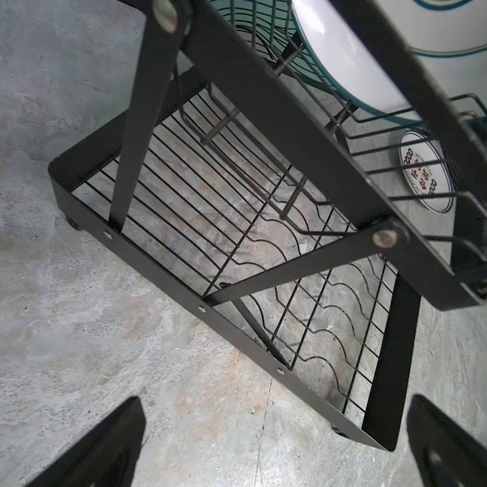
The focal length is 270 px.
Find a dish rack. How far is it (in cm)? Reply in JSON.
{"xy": [223, 186], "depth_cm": 35.1}
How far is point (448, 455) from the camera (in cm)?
7.3
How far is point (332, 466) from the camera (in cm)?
32.9
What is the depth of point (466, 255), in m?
0.10
